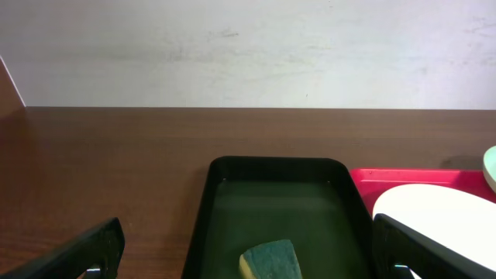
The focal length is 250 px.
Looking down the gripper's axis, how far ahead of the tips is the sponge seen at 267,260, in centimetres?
about 8.8 centimetres
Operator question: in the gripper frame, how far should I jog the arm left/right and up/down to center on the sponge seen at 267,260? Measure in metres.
right 0.018 metres; down 0.130 metres
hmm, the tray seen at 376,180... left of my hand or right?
right
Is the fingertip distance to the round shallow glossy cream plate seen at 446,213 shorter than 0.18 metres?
nope
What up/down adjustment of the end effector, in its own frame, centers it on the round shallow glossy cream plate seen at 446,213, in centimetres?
down 15.3 centimetres
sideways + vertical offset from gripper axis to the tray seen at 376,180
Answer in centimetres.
right 19.3 centimetres; down 15.0 centimetres
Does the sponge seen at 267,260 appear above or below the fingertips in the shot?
below
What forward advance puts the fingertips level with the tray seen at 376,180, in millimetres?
about 243 millimetres
